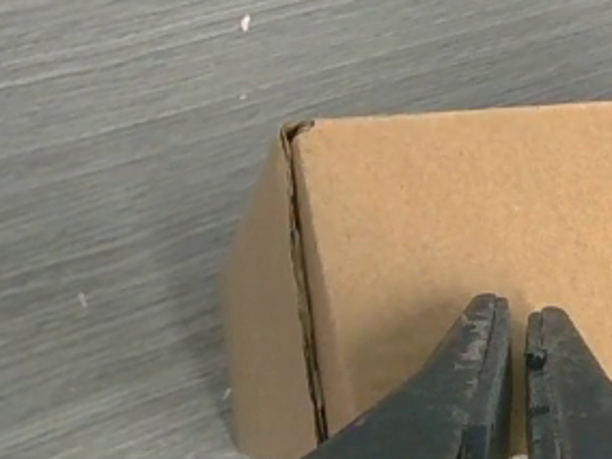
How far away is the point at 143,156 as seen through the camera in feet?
1.11

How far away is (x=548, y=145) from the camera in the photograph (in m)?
0.16

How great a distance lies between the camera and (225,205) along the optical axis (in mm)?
340

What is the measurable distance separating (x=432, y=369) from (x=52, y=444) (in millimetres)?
232

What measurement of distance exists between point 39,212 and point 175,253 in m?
0.04

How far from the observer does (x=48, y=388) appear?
322mm

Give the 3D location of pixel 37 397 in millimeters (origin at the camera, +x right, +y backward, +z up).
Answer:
(-81, -321, -53)

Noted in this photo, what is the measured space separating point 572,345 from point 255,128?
0.24m

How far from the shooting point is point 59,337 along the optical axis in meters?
0.33

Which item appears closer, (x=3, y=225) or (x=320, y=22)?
(x=3, y=225)

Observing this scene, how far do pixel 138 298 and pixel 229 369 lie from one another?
0.130ft

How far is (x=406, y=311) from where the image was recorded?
0.15 meters

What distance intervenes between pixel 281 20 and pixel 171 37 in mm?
40

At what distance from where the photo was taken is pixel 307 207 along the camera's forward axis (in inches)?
6.13

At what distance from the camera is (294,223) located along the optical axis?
0.16m

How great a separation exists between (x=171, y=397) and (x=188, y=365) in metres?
0.01

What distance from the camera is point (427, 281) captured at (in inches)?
5.94

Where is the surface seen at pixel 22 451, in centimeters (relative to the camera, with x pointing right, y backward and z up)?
(-8.5, -31.7, -6.9)

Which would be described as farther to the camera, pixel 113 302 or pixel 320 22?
pixel 320 22

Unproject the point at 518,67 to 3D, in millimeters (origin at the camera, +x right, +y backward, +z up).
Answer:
(85, -366, 65)

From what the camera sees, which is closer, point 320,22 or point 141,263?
point 141,263
